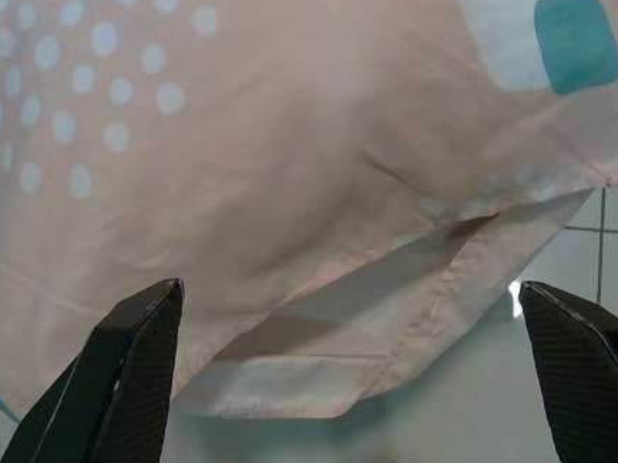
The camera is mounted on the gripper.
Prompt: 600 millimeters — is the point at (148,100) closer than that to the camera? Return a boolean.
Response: true

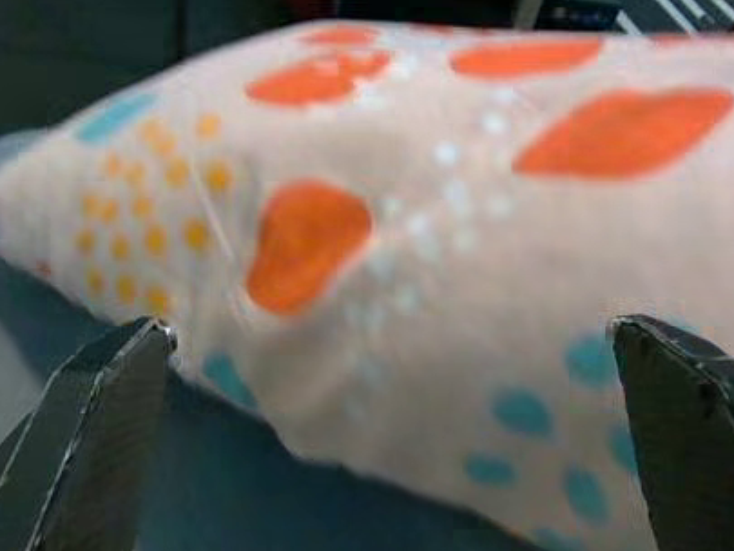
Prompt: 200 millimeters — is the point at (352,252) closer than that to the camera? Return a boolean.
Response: false

